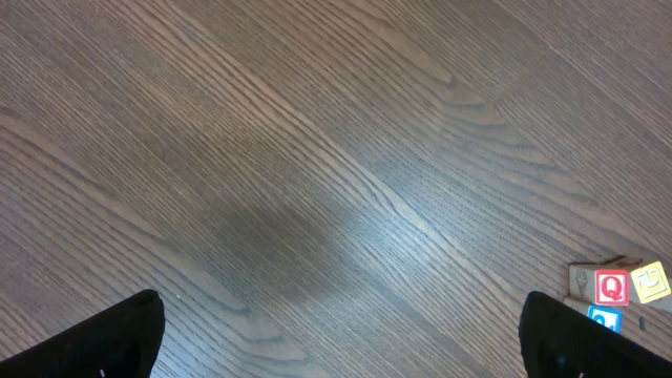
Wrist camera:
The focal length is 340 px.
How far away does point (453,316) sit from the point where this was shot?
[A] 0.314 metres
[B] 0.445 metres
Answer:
[A] 0.314 metres
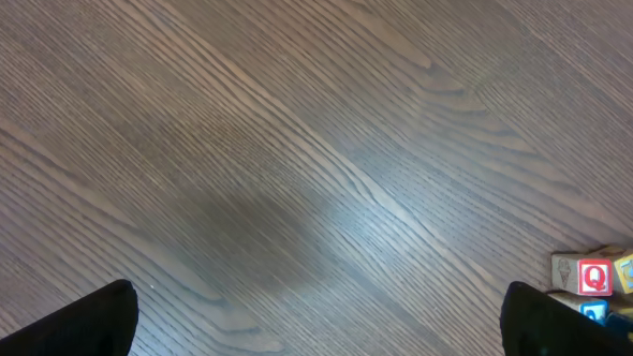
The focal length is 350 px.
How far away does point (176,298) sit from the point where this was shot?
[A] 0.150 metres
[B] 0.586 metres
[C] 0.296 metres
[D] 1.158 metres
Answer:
[C] 0.296 metres
